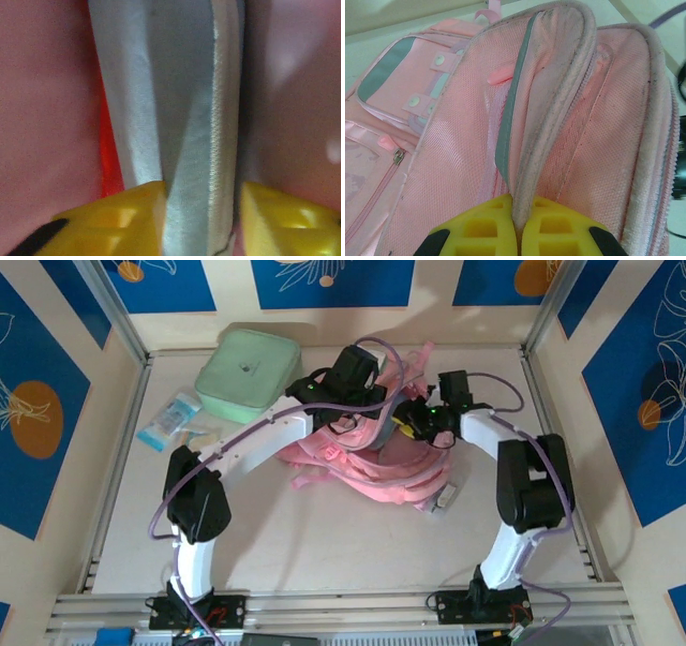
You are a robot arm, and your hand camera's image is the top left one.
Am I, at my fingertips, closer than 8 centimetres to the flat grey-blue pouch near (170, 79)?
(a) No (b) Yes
b
